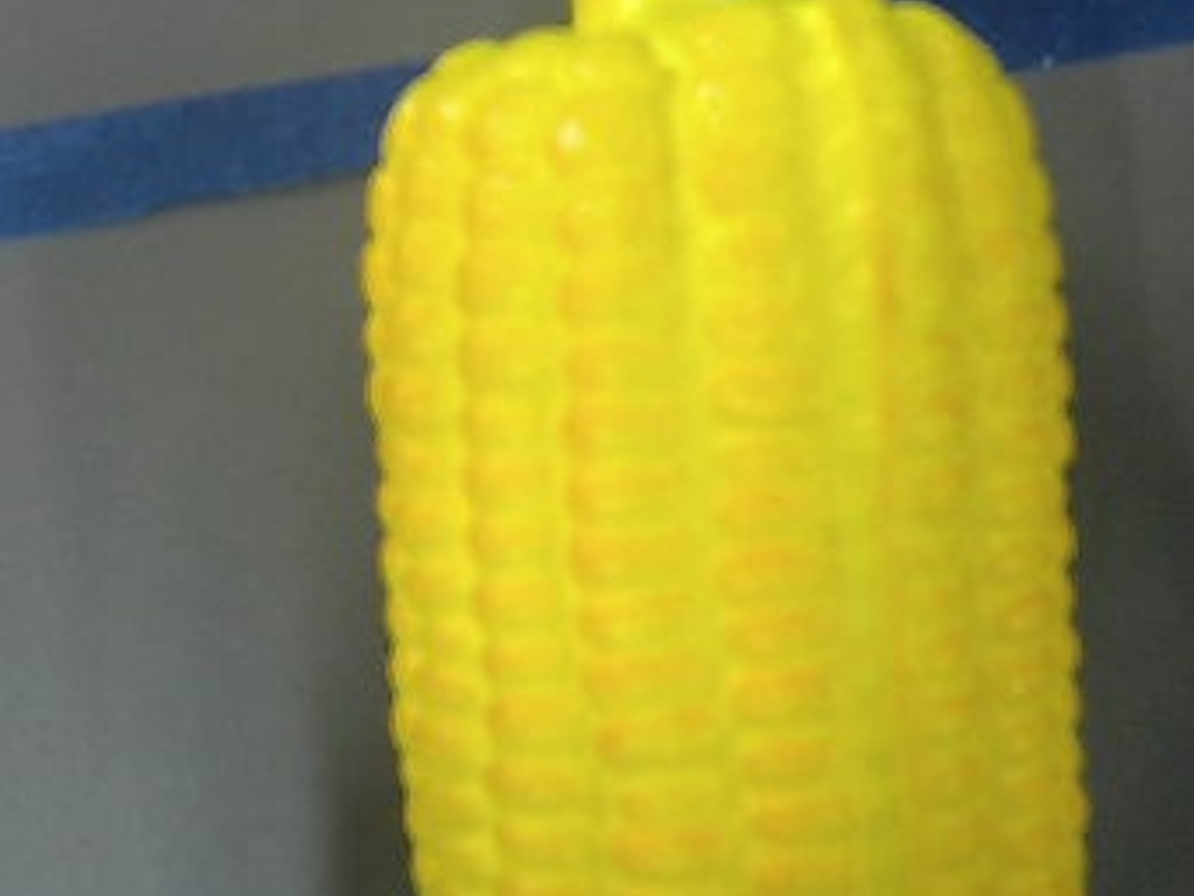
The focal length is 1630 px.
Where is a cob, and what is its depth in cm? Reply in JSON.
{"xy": [723, 652], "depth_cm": 10.3}
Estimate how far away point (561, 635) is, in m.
0.105
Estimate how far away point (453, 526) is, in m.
0.109
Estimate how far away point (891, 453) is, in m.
0.105
